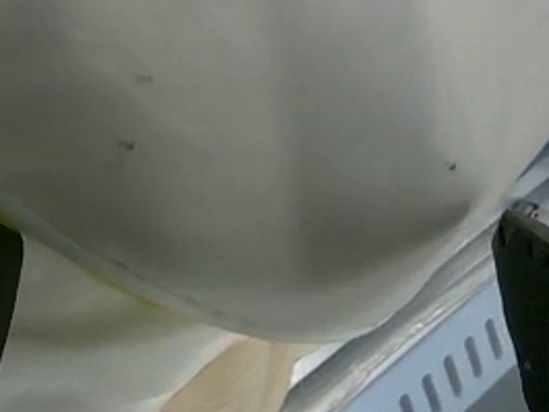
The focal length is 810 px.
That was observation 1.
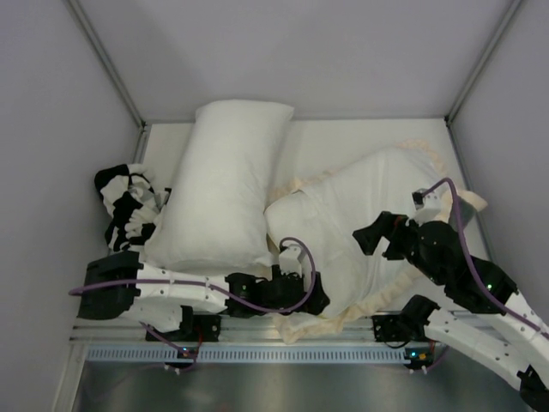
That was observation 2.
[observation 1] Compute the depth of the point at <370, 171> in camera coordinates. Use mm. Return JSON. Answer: {"value_mm": 133}
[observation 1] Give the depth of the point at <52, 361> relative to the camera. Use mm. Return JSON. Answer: {"value_mm": 184}
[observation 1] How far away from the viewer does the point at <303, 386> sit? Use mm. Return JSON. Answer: {"value_mm": 258}
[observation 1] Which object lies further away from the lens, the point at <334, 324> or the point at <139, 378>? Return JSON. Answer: {"value": "point at <139, 378>"}
